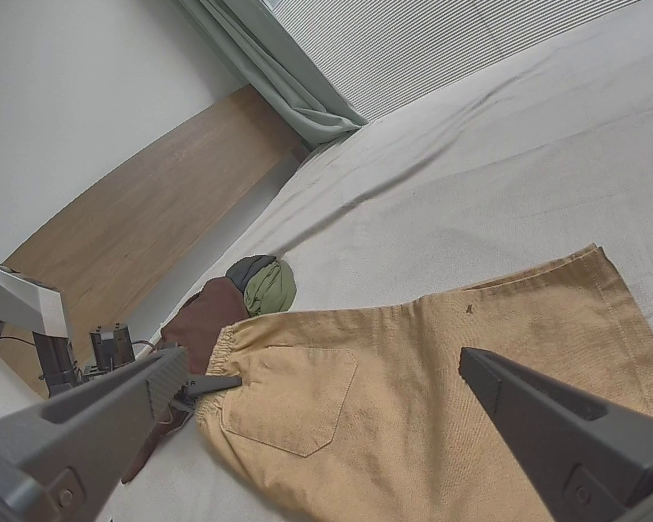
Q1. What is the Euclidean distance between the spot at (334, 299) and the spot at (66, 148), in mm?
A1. 1038 mm

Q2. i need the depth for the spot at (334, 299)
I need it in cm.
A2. 44.8 cm

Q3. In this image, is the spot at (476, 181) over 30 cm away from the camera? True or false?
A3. True

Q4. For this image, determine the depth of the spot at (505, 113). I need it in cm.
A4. 49.5 cm

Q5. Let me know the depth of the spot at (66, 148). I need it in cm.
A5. 74.8 cm

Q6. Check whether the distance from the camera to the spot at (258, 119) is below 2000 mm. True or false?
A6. True

